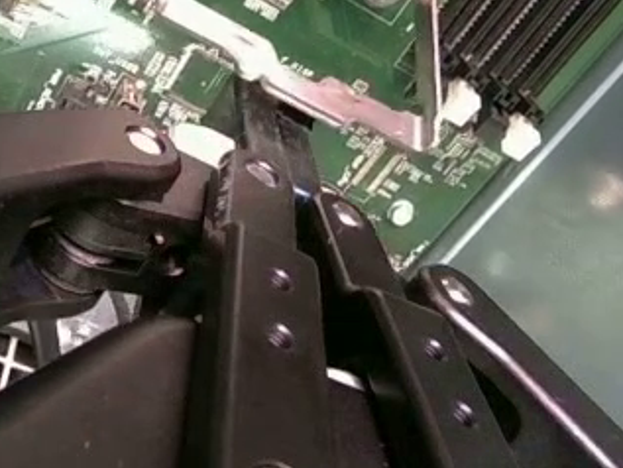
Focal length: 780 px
Which of the surface at (x=48, y=59) and the surface at (x=191, y=246) is at the greater distance from the camera? the surface at (x=48, y=59)
Farther one, the surface at (x=561, y=20) or the surface at (x=89, y=144)? the surface at (x=561, y=20)
How much distance separates the camera from the surface at (x=24, y=97) in millimeters? A rough figure will do. 199 millimetres
How far into the scene is the surface at (x=515, y=409), counting from the camera in millimeters? A rough figure will do. 111 millimetres
Report the depth value at the surface at (x=368, y=307). In millimeters, please. A rough figure will do. 104 millimetres
